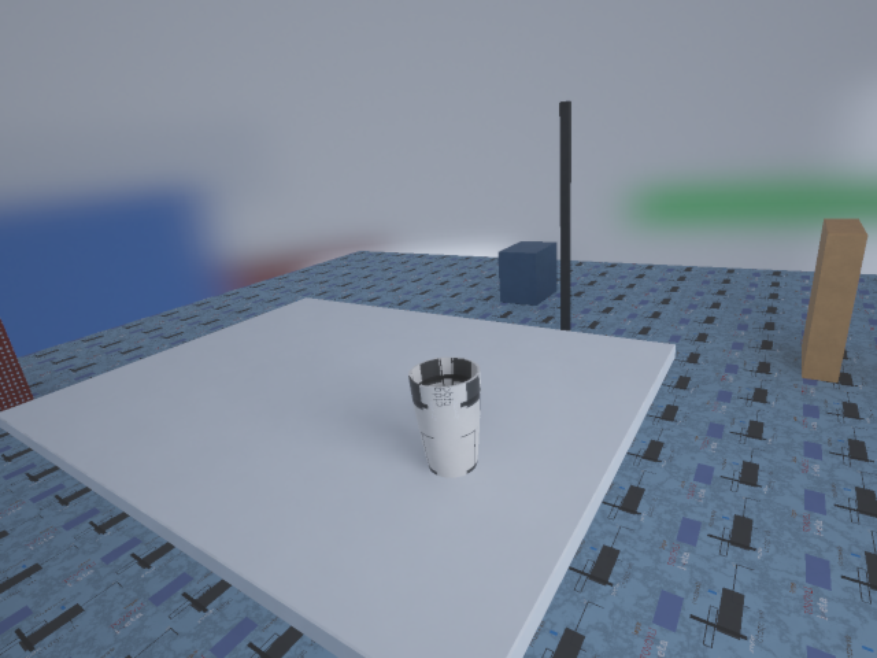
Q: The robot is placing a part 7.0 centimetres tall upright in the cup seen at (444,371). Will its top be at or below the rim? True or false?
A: true
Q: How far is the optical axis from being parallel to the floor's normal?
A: approximately 70°
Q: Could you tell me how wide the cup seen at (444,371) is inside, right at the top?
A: approximately 8.4 centimetres
